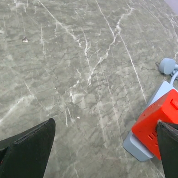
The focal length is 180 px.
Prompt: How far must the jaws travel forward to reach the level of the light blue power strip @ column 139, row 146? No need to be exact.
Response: 3cm from the fingertips.

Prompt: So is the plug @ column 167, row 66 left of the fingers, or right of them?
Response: Looks like right.

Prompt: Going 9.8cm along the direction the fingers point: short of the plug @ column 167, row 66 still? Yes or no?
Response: Yes.

